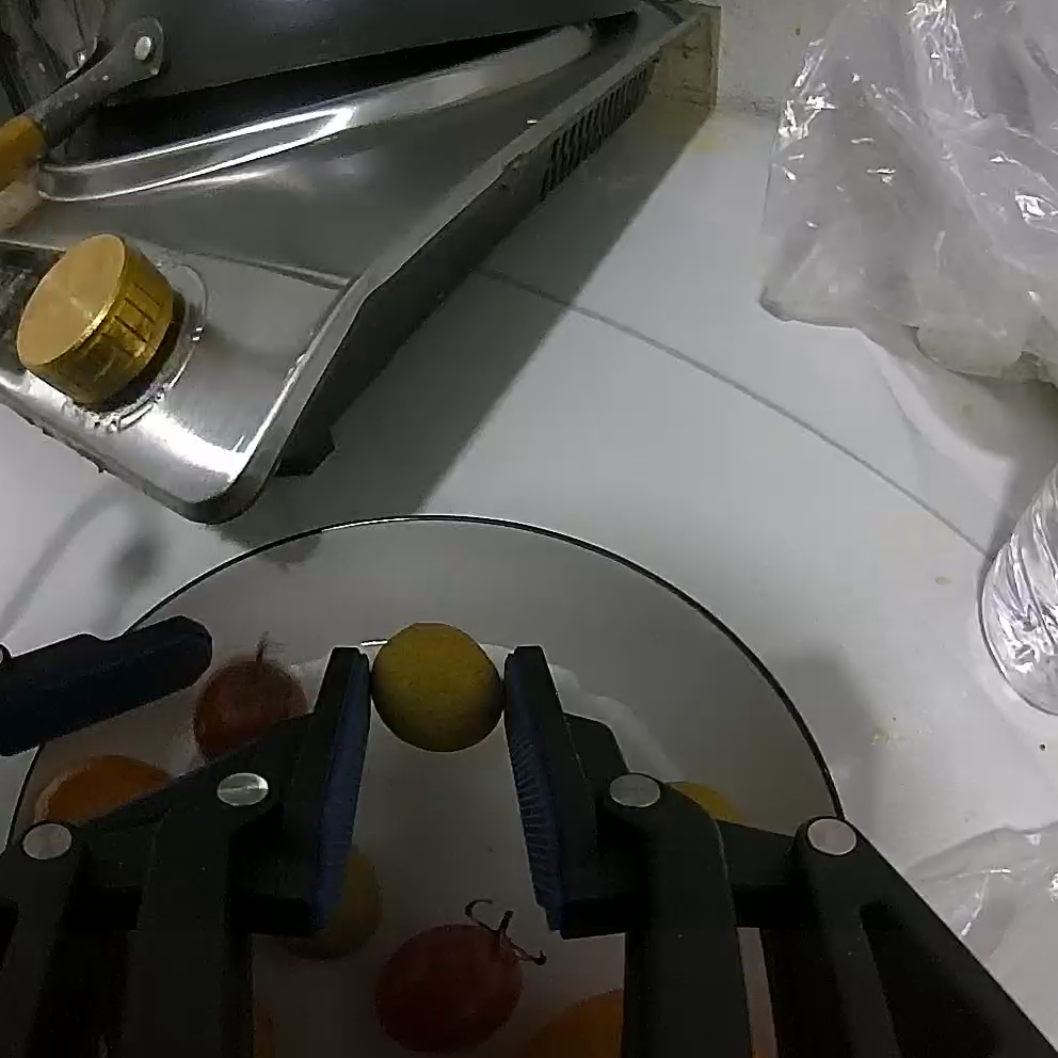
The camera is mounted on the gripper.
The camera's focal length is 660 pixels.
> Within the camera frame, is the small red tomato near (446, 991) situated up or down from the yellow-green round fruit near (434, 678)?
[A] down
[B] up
A
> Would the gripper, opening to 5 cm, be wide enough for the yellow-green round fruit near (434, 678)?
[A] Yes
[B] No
A
